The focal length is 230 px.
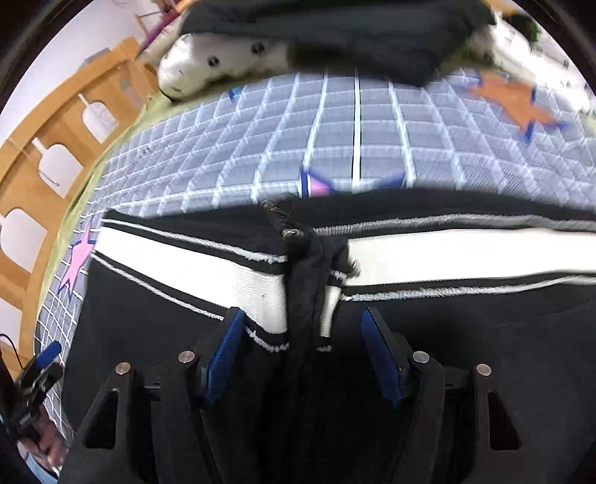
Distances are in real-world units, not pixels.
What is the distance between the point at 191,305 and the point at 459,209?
169 millimetres

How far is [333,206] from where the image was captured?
0.136 m

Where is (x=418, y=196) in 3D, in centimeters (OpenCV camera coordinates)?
(6.9, -3.4, 12.1)

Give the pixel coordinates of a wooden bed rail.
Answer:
(45, 179)

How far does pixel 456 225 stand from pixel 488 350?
0.231 feet

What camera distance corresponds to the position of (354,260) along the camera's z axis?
121mm

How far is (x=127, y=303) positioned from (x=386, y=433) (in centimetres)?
19.3

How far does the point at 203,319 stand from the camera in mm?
121

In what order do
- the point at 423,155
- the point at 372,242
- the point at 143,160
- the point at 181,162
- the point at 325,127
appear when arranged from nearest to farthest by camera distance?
the point at 372,242
the point at 423,155
the point at 325,127
the point at 181,162
the point at 143,160

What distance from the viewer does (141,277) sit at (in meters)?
0.145

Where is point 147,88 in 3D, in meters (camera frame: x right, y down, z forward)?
(-0.687, -0.736, 0.644)

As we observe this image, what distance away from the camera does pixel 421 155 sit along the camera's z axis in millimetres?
156

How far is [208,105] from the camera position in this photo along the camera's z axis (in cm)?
30.2

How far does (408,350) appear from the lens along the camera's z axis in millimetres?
75

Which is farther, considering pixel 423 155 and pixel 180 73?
pixel 180 73

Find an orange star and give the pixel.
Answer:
(510, 101)

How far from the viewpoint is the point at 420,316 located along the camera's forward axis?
99 mm

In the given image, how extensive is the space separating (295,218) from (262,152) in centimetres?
10.8

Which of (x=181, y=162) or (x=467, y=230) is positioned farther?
(x=181, y=162)
